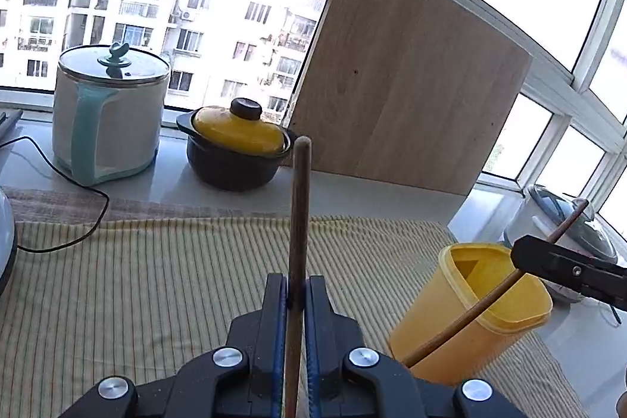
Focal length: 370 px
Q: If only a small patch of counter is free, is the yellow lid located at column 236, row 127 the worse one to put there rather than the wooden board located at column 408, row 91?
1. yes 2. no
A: 2
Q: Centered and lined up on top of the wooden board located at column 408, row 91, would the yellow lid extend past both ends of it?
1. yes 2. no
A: 2
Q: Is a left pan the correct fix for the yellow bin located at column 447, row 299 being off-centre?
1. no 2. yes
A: 1
